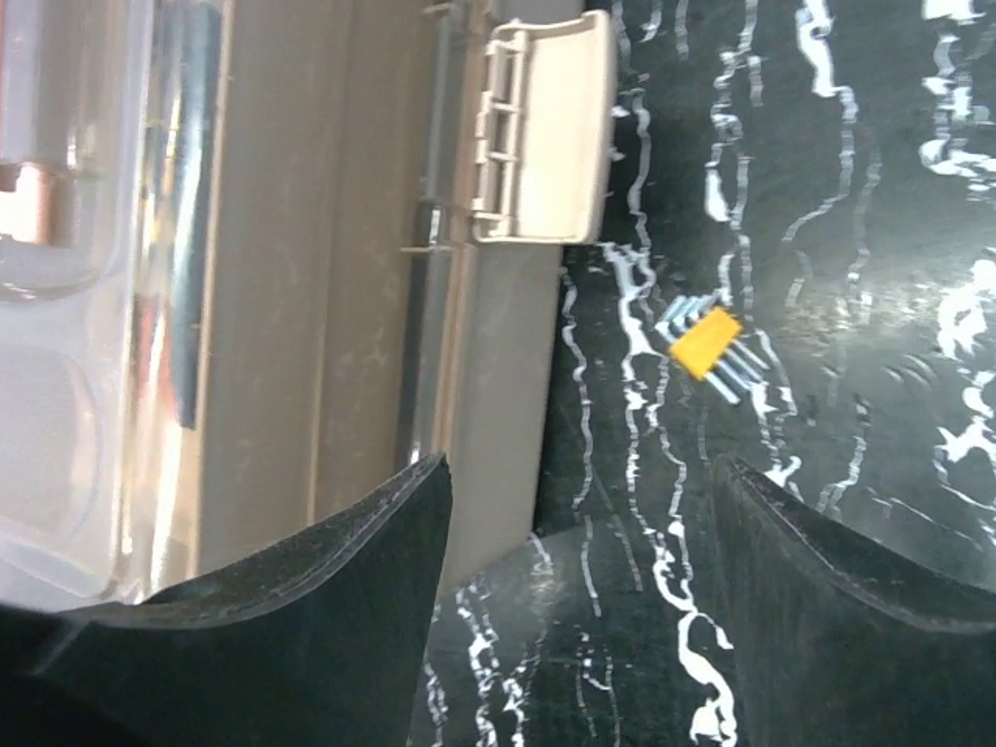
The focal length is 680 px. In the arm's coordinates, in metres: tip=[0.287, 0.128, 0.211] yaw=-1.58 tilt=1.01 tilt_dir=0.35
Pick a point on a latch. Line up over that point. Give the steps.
Latch: at (542, 133)
Going straight down, the gripper lands at: (769, 430)
Error right in the image ≈ -0.067 m
Error up in the image ≈ 0.123 m
Image right, in the arm's axes = (cos(yaw), sin(yaw)) = (cos(-1.58), sin(-1.58)) = (-0.009, -1.000)
Image up, in the arm's axes = (-sin(yaw), cos(yaw)) = (1.000, -0.009)
Move = error right * image right + error up * image up = -0.067 * (-0.009, -1.000) + 0.123 * (1.000, -0.009) = (0.124, 0.066) m
New position = tip + move = (0.287, 0.128) + (0.124, 0.066) = (0.411, 0.194) m
Length of the move = sqrt(0.124^2 + 0.066^2) = 0.140 m
Lined up before moving (within 0.02 m)? 0.140 >= 0.02, so no
